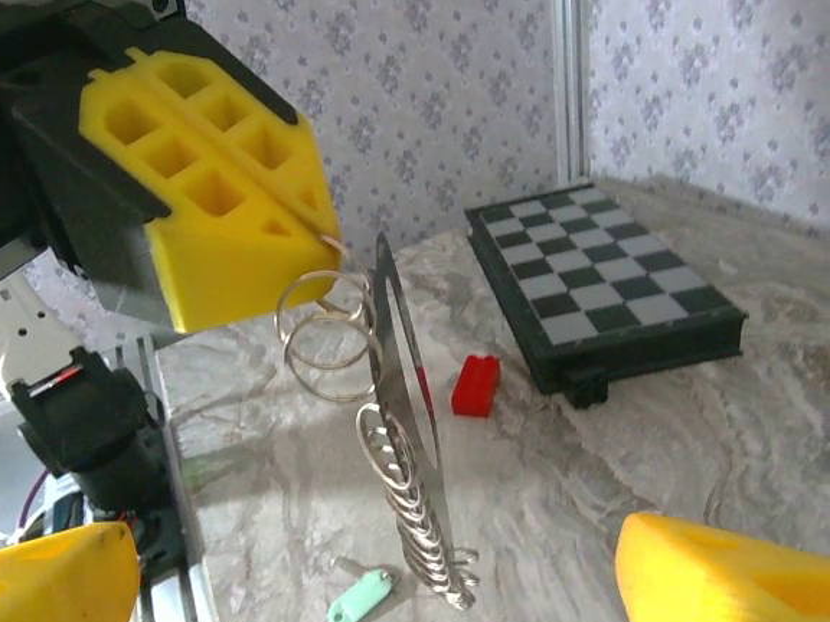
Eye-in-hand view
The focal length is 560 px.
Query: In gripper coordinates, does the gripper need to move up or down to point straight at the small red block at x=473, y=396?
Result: down
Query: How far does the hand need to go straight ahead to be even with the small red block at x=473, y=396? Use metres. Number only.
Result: 0.356
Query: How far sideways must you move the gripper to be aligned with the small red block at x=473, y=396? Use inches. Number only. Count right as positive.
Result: +3.6
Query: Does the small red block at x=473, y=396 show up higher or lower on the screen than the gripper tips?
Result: higher
